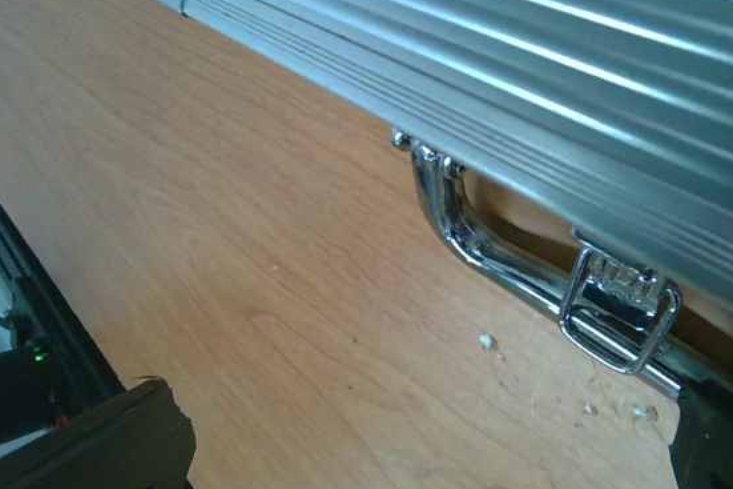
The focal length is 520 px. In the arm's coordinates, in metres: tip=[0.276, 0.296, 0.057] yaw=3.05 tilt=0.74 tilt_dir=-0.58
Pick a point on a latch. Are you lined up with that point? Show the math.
Latch: at (616, 312)
Going straight down, the gripper lands at: (545, 343)
Gap right in the picture ≈ 0.022 m
Gap up in the picture ≈ 0.015 m
Picture right, in the arm's axes = (cos(yaw), sin(yaw)) = (cos(3.05), sin(3.05)) = (-0.996, 0.091)
Picture up, in the arm's axes = (-sin(yaw), cos(yaw)) = (-0.091, -0.996)
Move = gap right × picture right + gap up × picture up = 0.022 × (-0.996, 0.091) + 0.015 × (-0.091, -0.996) = (-0.023, -0.013) m
New position = tip + move = (0.276, 0.296) + (-0.023, -0.013) = (0.253, 0.283) m
Distance to move = √((-0.023)² + (-0.013)²) = 0.026 m
Lined up (within 0.02 m)? 0.026 ≥ 0.02, so no
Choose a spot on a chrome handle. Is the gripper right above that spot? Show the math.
Chrome handle: at (496, 257)
Going straight down, the gripper lands at: (545, 343)
Gap right in the picture ≈ -0.010 m
Gap up in the picture ≈ 0.021 m
Picture right, in the arm's axes = (cos(yaw), sin(yaw)) = (cos(3.05), sin(3.05)) = (-0.996, 0.091)
Picture up, in the arm's axes = (-sin(yaw), cos(yaw)) = (-0.091, -0.996)
Move = gap right × picture right + gap up × picture up = -0.010 × (-0.996, 0.091) + 0.021 × (-0.091, -0.996) = (0.008, -0.022) m
New position = tip + move = (0.276, 0.296) + (0.008, -0.022) = (0.284, 0.274) m
Distance to move = √(0.008² + (-0.022)²) = 0.023 m
Lined up (within 0.02 m)? 0.023 ≥ 0.02, so no
